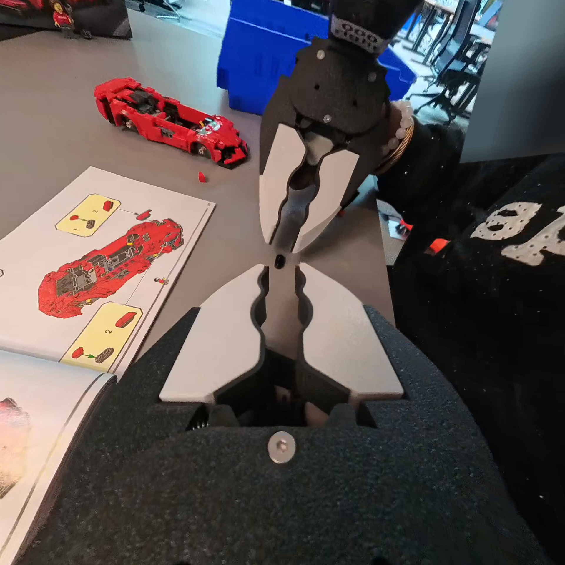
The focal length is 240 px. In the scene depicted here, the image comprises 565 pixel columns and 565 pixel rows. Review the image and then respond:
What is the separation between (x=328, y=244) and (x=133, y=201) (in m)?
0.198

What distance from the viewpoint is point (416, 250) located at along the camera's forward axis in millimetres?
318

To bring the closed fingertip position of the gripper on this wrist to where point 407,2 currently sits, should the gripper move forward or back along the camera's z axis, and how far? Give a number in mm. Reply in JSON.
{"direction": "back", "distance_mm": 39}

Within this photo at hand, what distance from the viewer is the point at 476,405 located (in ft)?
0.571

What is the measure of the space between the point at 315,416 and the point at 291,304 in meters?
0.085

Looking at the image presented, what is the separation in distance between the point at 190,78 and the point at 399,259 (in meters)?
0.467

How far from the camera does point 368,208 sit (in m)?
0.313

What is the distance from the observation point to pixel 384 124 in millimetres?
184

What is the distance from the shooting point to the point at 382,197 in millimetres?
343

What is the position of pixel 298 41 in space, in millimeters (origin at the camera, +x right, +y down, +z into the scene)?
(21, -316, 311)

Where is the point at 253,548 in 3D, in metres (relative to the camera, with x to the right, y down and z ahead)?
(-0.005, 0.042, 0.038)

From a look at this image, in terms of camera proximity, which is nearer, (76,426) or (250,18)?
(76,426)

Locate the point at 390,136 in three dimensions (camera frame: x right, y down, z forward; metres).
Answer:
(0.113, -0.152, 0.248)

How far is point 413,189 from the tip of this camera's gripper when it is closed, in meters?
0.248

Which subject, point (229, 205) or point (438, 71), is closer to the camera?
point (229, 205)

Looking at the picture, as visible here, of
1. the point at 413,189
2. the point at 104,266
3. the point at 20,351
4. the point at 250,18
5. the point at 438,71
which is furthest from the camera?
the point at 438,71

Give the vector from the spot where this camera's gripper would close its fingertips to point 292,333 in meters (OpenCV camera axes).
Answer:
(0.009, 0.049, 0.044)

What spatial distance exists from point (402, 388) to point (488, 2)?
7.208m

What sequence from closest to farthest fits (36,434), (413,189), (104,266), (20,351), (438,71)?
(36,434), (20,351), (104,266), (413,189), (438,71)

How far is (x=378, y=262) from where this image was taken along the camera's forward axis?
257 mm

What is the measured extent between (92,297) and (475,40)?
13.382 ft

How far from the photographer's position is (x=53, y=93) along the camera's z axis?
0.294 m

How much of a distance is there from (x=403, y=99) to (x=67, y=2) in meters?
3.723

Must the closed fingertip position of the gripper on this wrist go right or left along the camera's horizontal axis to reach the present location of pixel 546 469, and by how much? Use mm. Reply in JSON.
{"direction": "right", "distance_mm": 156}

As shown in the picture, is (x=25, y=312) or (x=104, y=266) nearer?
(x=25, y=312)

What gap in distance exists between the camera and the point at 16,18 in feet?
1.187

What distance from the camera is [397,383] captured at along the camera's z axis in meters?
0.066
